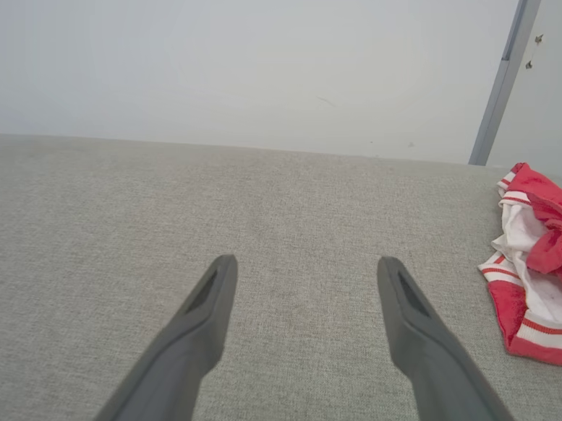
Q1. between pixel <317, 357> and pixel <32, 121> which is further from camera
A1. Pixel <32, 121>.

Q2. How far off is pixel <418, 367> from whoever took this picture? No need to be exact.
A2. 8 cm.

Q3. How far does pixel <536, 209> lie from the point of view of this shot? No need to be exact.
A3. 26 cm.

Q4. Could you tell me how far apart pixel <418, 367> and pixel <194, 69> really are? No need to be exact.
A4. 57 cm.

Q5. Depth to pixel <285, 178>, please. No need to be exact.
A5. 36 cm.

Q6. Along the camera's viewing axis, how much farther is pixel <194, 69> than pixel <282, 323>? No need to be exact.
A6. 35 cm.

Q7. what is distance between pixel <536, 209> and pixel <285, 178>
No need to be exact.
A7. 22 cm.

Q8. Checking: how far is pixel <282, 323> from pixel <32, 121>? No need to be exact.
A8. 65 cm.

